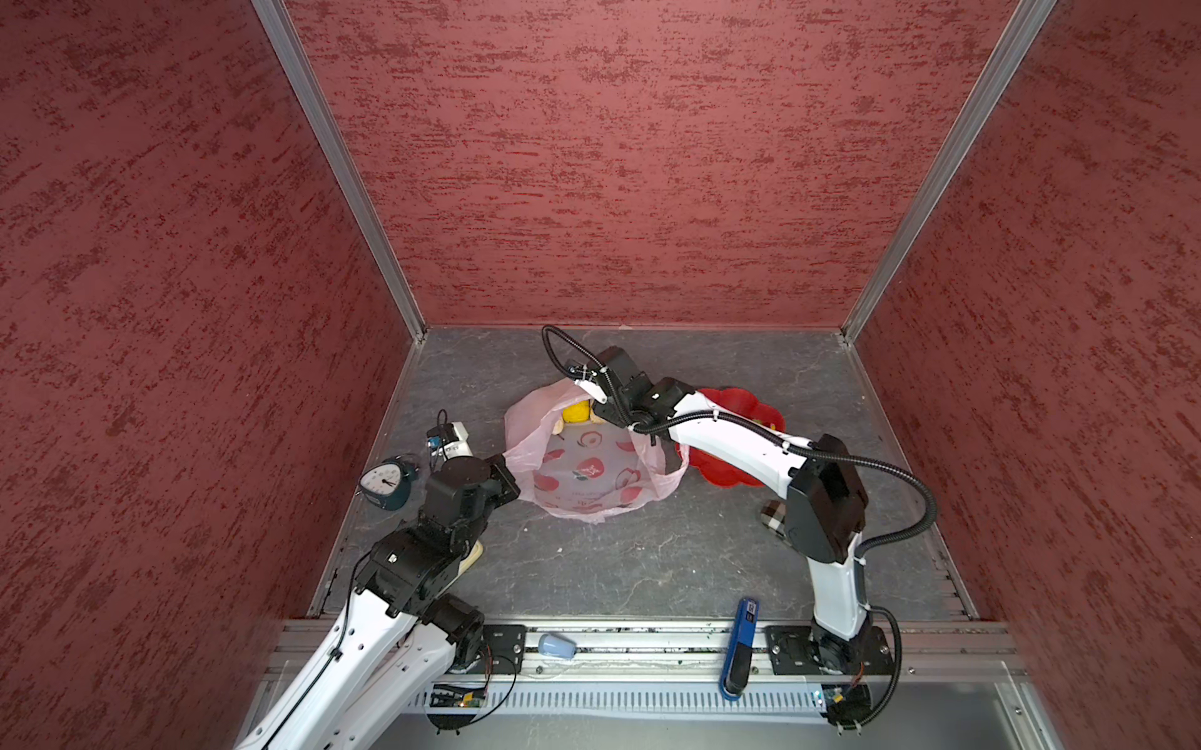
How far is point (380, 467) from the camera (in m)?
0.916
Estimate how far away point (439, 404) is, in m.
1.079
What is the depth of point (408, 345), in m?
1.258
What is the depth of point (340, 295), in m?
0.930
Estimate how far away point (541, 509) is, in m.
0.773
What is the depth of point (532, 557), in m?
0.855
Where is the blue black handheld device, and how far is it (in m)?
(749, 609), 0.767 m
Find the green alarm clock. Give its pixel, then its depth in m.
(382, 482), 0.897 m
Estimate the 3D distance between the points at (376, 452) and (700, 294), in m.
0.877
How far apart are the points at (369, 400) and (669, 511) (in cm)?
72.1
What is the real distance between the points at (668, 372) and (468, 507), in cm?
70.5
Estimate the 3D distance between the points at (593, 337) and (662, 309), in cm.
20.1
